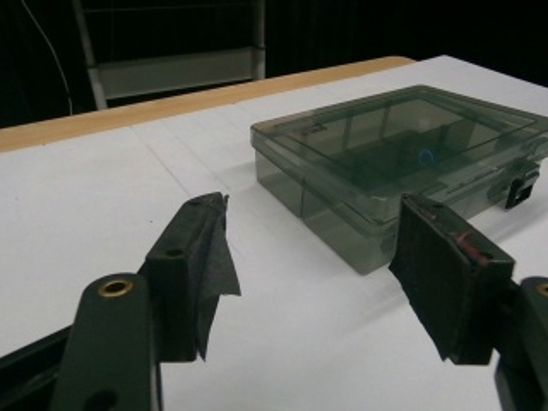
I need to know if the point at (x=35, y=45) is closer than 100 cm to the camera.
No
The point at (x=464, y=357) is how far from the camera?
7.5 cm
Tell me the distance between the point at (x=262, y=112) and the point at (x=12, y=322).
30.5 cm
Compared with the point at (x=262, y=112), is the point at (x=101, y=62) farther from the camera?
Yes
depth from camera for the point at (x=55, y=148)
33.3 cm
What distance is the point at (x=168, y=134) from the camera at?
36.4 cm
